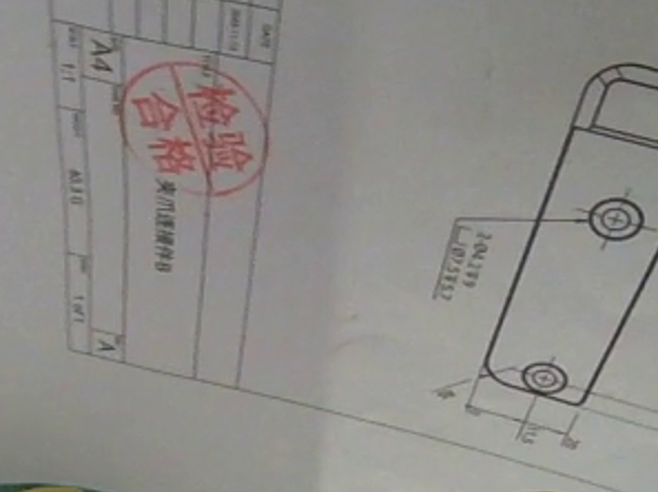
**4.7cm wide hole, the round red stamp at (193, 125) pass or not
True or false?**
True.

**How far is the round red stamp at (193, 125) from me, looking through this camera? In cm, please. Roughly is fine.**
14

